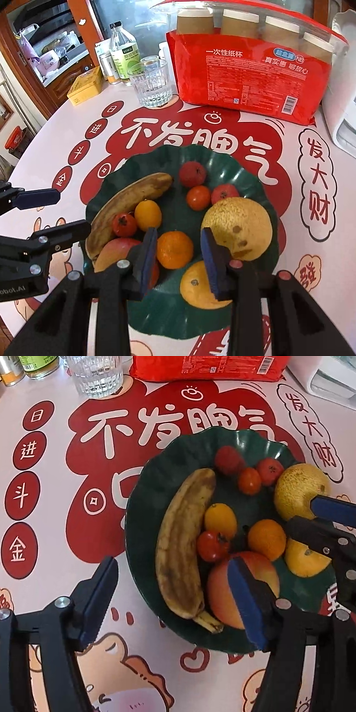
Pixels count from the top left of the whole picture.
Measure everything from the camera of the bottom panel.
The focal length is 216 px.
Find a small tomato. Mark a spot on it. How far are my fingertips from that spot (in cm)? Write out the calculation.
Where the fingertips would meet: at (169, 562), depth ≈ 13.1 cm
Small tomato: at (212, 545), depth ≈ 16.3 cm
Forward = object depth - fingertip depth = 16.3 - 13.1 = 3.2 cm
Right of the fingertips ≈ 3.3 cm
Down from the fingertips ≈ -0.4 cm
Straight-line distance = √(forward² + right² + down²) = √(3.2² + 3.3² + (-0.4)²) = 4.6 cm
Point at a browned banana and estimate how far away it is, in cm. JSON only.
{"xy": [182, 542], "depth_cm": 17.2}
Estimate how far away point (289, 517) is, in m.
0.188
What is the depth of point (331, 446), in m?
0.287
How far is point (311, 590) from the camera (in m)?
0.185
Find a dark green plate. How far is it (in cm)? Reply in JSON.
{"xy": [157, 486], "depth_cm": 20.7}
